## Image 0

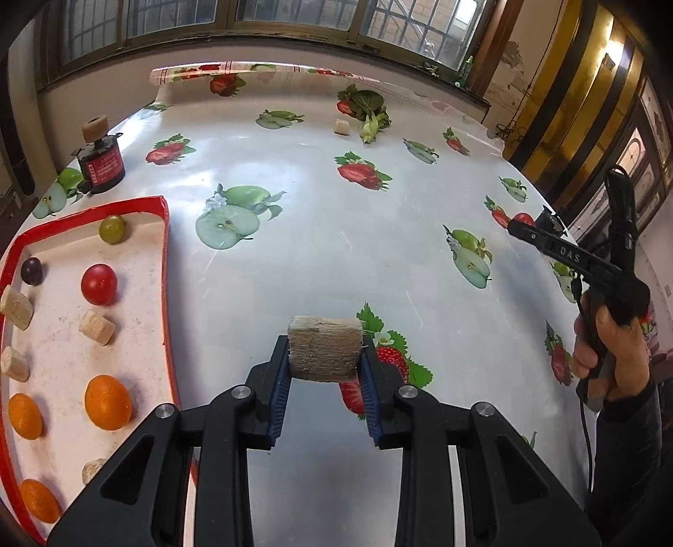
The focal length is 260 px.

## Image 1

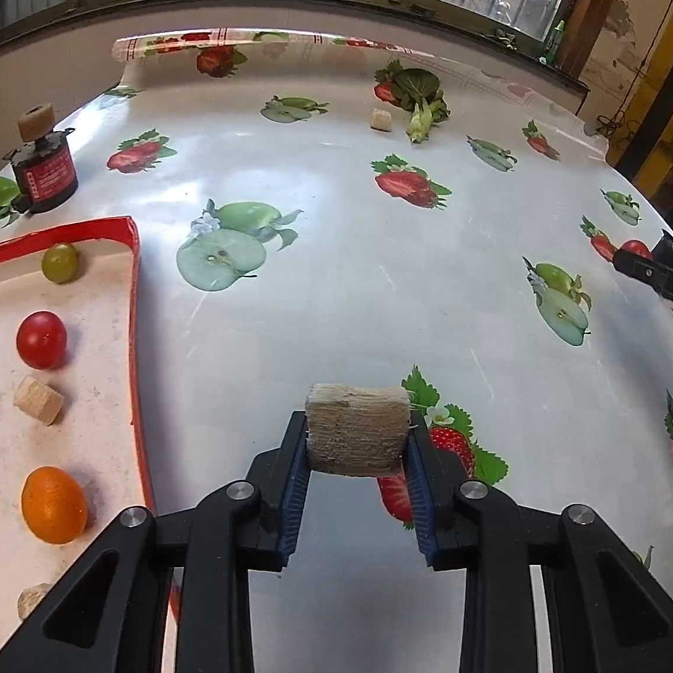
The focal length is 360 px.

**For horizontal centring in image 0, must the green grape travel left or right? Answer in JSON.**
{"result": "right"}

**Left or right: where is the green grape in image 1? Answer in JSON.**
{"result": "left"}

